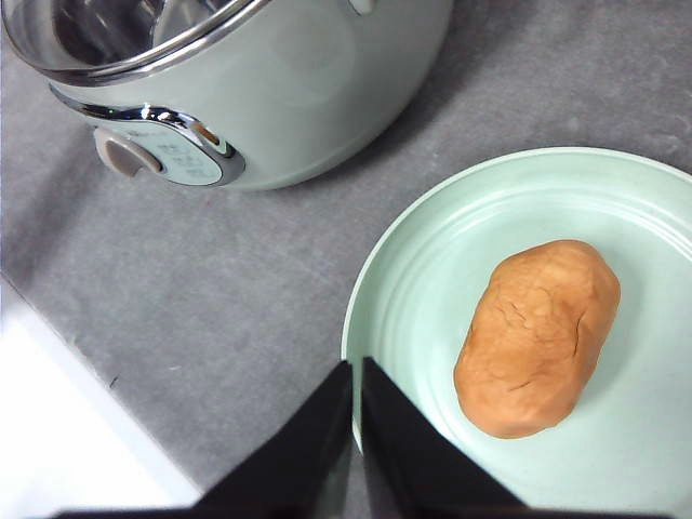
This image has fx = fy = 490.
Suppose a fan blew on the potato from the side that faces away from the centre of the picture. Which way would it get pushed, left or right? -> Left
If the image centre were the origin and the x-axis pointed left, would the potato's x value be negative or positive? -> Negative
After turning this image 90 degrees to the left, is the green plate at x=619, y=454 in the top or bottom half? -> Top
